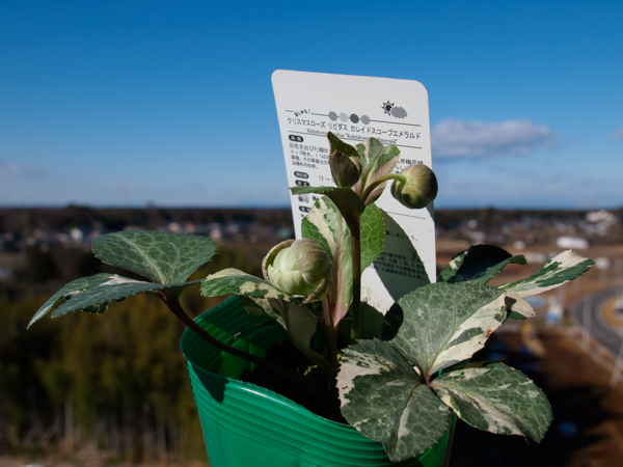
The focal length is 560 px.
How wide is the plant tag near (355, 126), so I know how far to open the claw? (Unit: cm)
6.8 centimetres, roughly.
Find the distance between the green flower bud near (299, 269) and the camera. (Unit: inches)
Maybe 7.7 inches.
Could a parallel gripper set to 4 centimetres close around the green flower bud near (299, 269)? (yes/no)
Yes
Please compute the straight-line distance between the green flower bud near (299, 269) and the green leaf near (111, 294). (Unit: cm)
That's roughly 6.4 centimetres.
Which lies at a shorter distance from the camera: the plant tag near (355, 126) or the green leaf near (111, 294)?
Should be the green leaf.
